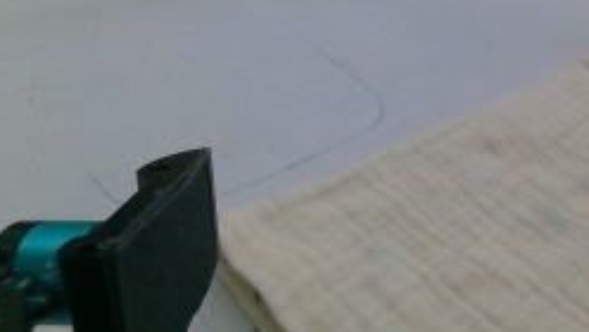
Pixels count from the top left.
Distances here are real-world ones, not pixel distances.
Query: How far off is the spot at pixel (580, 226) from the spot at pixel (8, 81)?
Result: 26.9cm.
Query: Between the cloth at (473, 271) and the spot at pixel (290, 133), what's closest to the camera?
Result: The cloth at (473, 271).
Query: In terms of distance to the camera, which is greater: the spot at pixel (288, 288) or the spot at pixel (8, 81)?
Result: The spot at pixel (8, 81).
Query: How much extra distance from the camera does the spot at pixel (84, 81) have compared with the spot at pixel (580, 226)?
Result: 4.6cm.
Query: Work out how far the spot at pixel (583, 115) is from the camera's viewpoint.
Result: 28.2cm.
Query: If you measured straight from the cloth at (473, 271) to the spot at pixel (583, 115) with a ruler, what would you get?
Result: 15.2cm.
